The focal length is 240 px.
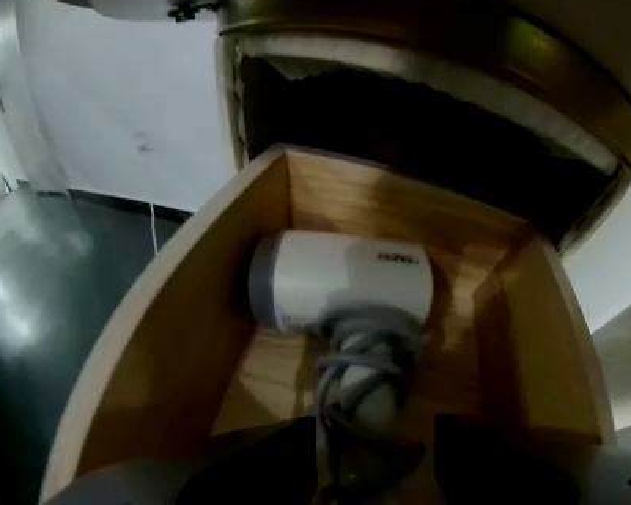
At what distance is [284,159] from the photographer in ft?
0.579

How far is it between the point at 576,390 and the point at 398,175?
167 millimetres

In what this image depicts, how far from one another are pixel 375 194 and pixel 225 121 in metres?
0.115

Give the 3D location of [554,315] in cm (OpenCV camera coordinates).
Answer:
(13.5, 3.0, 8.9)

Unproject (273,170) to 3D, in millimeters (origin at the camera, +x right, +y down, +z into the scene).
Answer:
(-30, -56, 167)

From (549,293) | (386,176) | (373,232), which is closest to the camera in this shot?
(549,293)

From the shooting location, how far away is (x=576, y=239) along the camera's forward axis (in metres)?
0.105

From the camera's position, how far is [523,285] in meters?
0.127

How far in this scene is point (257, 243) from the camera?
0.166 metres

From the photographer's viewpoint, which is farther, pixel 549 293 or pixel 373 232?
pixel 373 232

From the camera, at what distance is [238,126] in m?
0.164

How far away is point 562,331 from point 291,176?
8.19 inches

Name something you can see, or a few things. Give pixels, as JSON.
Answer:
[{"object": "open wooden drawer", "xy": [166, 343]}, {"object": "white hair dryer", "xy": [339, 280]}]

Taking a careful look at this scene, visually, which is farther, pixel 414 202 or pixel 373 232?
pixel 373 232

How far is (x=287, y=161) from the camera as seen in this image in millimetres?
180

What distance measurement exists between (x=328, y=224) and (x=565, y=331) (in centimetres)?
18.2

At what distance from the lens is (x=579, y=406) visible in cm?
5.0

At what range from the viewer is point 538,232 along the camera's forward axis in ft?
0.420
